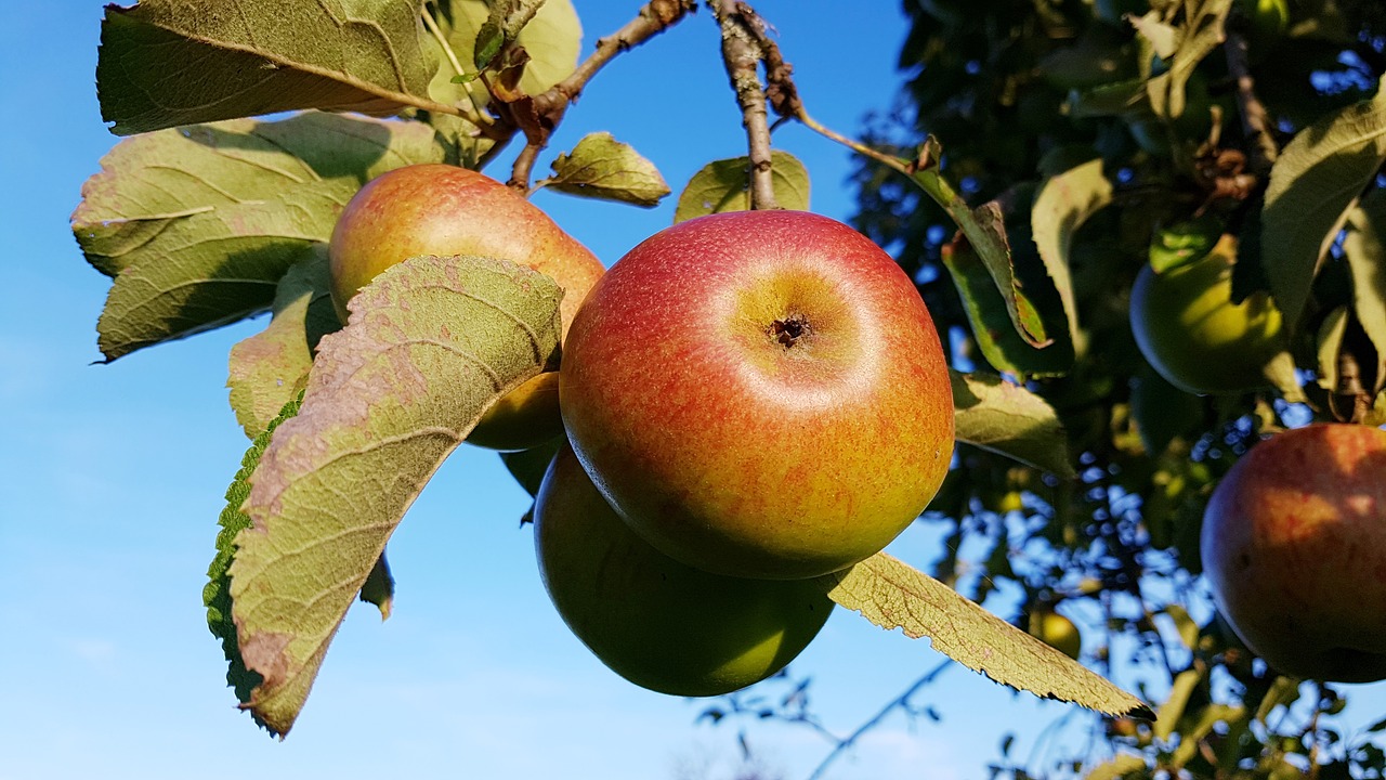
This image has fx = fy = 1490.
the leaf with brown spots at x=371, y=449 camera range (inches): 10.2
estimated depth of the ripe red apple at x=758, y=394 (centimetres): 27.2
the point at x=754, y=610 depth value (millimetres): 326
